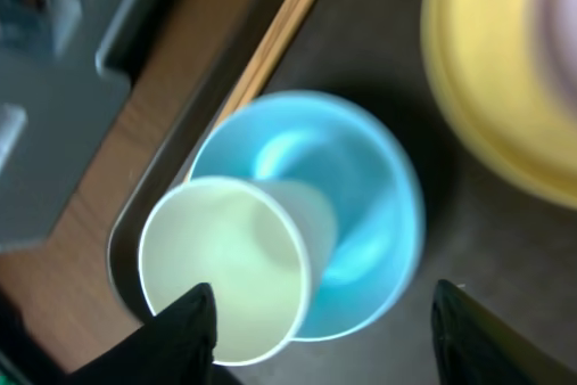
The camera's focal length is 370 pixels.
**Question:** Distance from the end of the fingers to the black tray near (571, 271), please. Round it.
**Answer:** about 16 cm

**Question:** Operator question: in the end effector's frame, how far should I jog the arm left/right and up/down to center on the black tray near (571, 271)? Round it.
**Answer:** right by 13 cm, down by 5 cm

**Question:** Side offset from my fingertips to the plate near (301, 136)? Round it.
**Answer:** left by 1 cm

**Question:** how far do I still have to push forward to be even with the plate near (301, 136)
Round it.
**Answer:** about 12 cm

